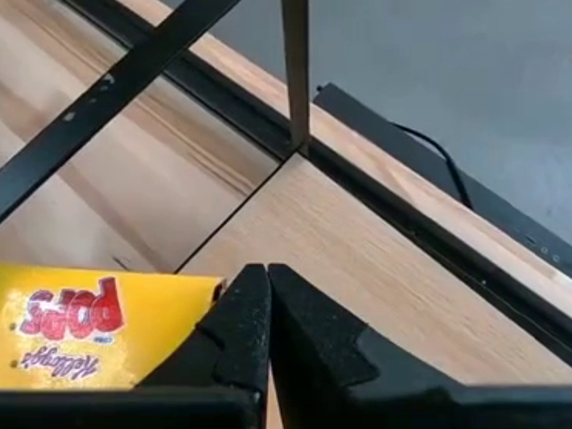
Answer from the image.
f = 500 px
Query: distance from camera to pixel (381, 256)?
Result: Depth: 235 millimeters.
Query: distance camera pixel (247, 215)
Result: 246 millimeters, roughly.
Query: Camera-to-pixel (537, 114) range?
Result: 1216 millimeters, roughly.
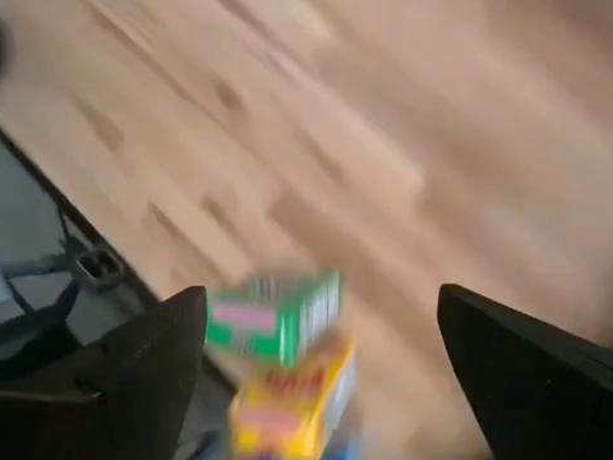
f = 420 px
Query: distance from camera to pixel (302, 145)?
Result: Depth: 389 millimeters.
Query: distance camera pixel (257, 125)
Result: 405 millimeters, roughly.
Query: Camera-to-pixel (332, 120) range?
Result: 374 millimeters, roughly.
